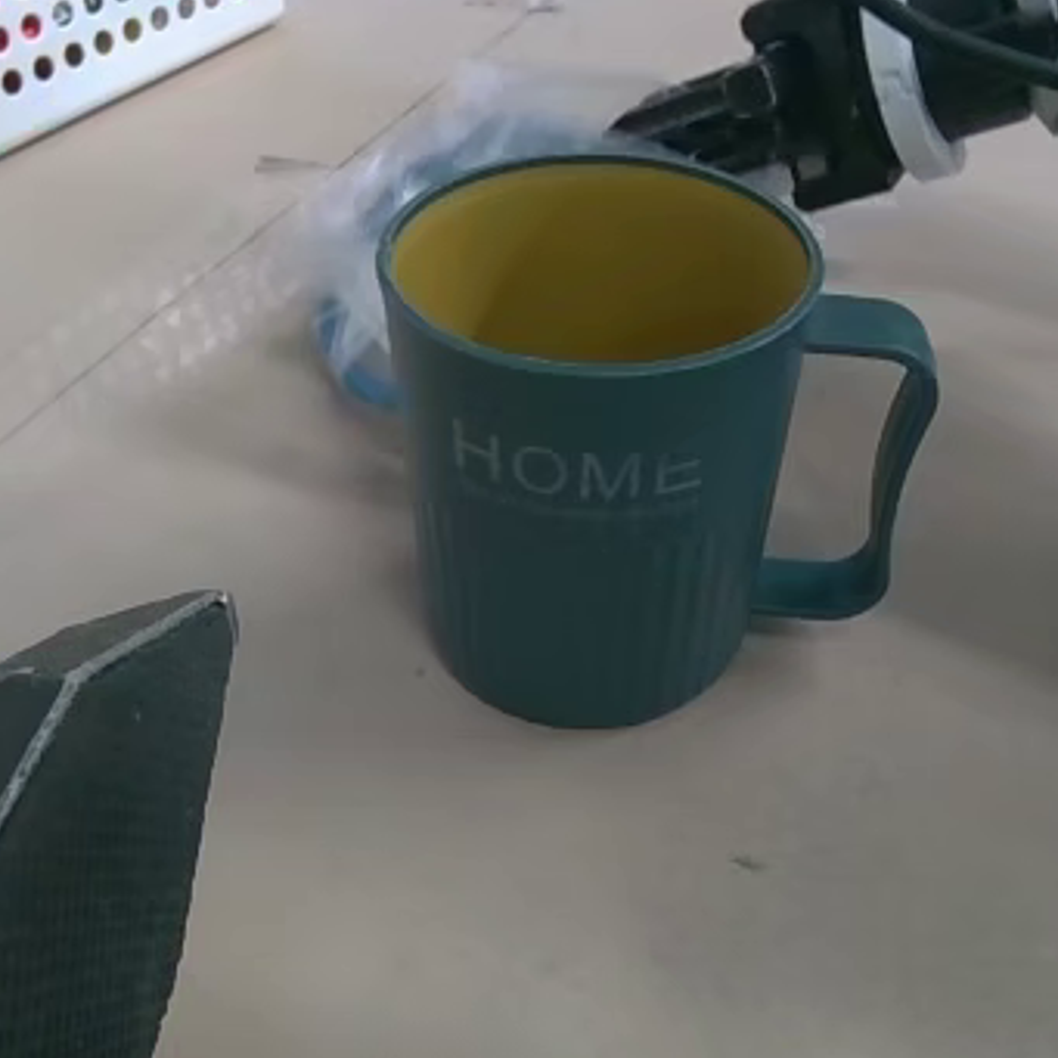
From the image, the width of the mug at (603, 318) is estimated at 9.9 cm.
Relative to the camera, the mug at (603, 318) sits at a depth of 26.6 cm.
